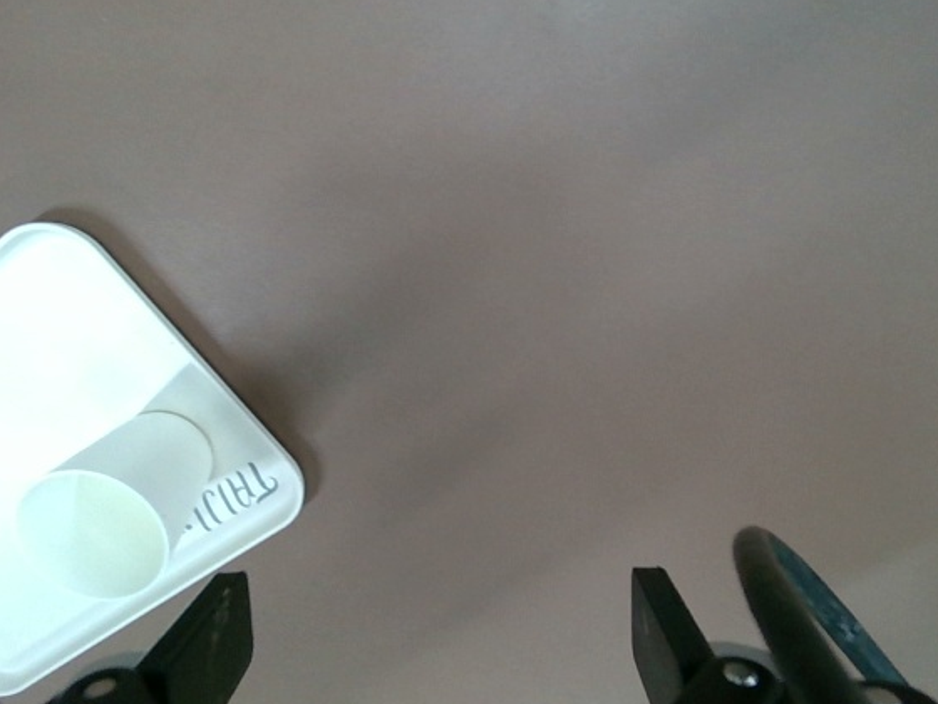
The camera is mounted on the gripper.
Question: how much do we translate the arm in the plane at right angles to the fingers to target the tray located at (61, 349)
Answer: 227 millimeters left and 32 millimeters up.

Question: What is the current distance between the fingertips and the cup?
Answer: 269 millimeters.

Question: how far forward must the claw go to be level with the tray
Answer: 209 millimeters.

